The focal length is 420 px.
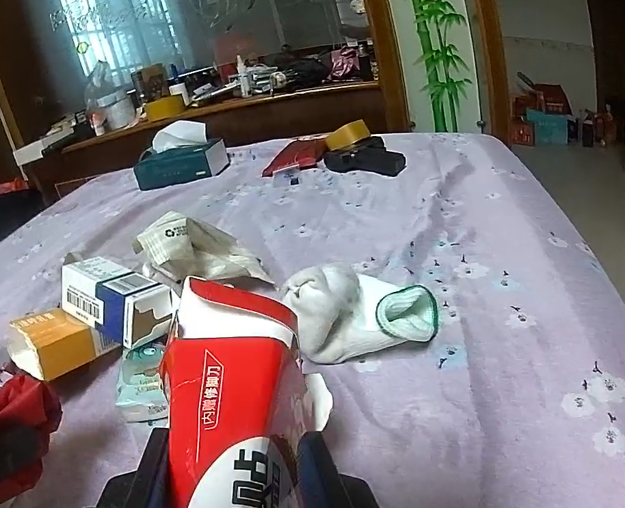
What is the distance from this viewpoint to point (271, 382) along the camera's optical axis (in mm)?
113

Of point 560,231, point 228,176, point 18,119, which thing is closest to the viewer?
point 560,231

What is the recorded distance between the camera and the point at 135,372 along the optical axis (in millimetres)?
228

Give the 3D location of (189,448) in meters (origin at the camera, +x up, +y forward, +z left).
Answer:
(-0.049, 0.095, 0.031)

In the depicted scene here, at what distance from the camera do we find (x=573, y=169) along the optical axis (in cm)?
282.6

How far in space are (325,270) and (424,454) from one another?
0.361 feet

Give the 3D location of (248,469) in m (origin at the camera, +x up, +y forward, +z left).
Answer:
(-0.053, 0.092, 0.015)

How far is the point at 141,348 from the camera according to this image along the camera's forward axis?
0.815 ft

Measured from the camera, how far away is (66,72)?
1265mm

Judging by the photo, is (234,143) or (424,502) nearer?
(424,502)

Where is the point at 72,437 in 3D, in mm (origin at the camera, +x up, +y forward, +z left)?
(-110, 208, 146)

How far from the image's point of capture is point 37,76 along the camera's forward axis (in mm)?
1245

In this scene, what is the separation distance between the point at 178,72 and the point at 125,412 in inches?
43.70

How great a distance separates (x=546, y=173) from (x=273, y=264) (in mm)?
3068

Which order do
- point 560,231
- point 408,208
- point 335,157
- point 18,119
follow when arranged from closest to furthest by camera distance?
1. point 560,231
2. point 408,208
3. point 335,157
4. point 18,119

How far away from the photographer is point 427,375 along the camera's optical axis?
224 mm

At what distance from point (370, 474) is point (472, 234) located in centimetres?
25.8

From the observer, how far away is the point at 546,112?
343.7cm

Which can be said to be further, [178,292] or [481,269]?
[481,269]

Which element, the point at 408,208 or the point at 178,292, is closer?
the point at 178,292

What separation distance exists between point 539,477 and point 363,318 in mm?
130

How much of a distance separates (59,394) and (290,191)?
37.9 cm

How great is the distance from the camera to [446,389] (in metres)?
0.212
